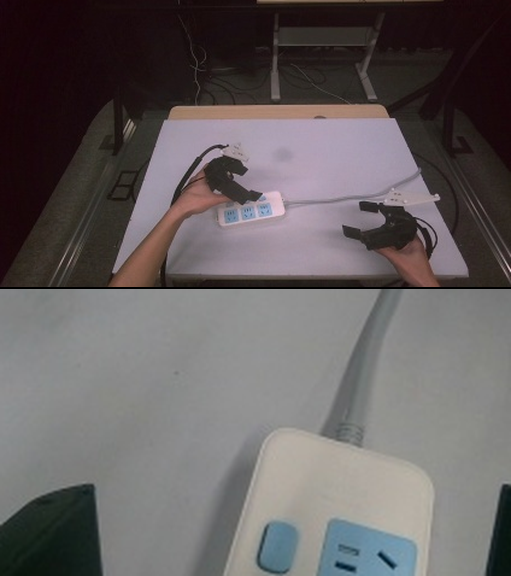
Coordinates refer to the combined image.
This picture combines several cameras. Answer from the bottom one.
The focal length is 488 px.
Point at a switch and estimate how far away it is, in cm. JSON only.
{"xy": [278, 548], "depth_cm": 17.3}
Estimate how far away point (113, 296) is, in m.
0.25
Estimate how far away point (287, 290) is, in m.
0.27
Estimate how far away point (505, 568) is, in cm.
9.3
